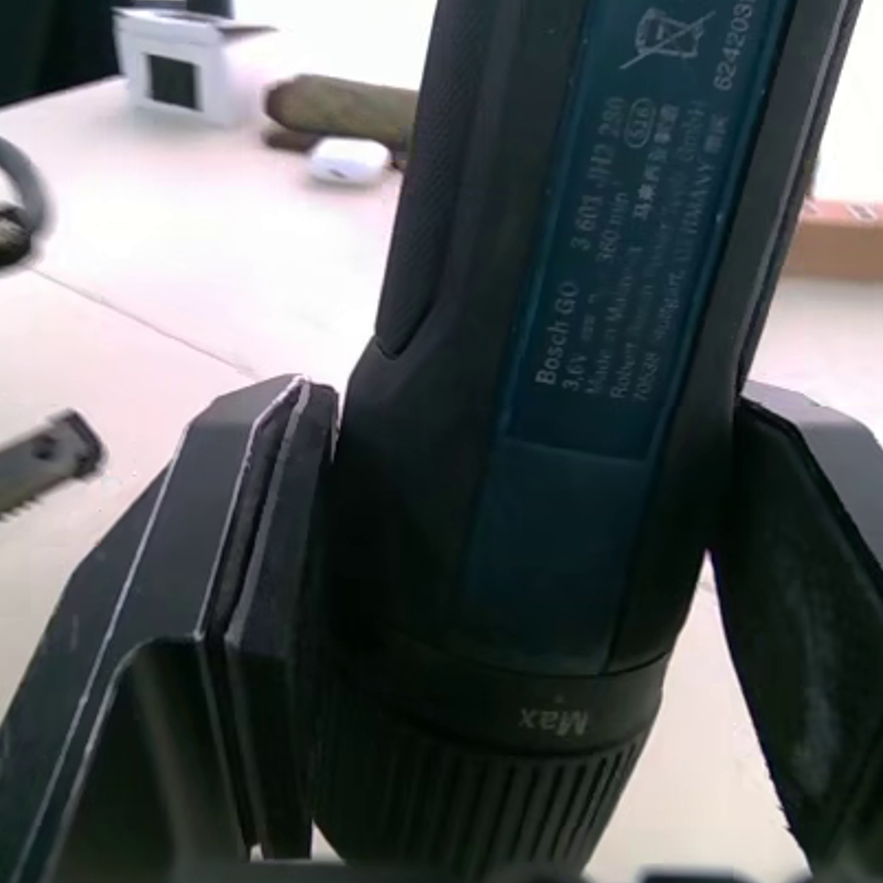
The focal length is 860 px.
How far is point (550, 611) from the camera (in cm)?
7.5
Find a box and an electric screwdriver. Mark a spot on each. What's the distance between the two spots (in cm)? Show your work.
Box: pixel (194, 64), depth ≈ 64.5 cm
Electric screwdriver: pixel (649, 3), depth ≈ 6.2 cm
Offset in the image plane ≈ 25.6 cm
Depth offset = 64.5 - 6.2 = 58.3 cm
Total distance = √(offset in the image plane² + depth offset²) = √(25.6² + 58.3²) = 63.7 cm
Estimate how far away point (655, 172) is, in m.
0.065
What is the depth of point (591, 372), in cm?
6.9
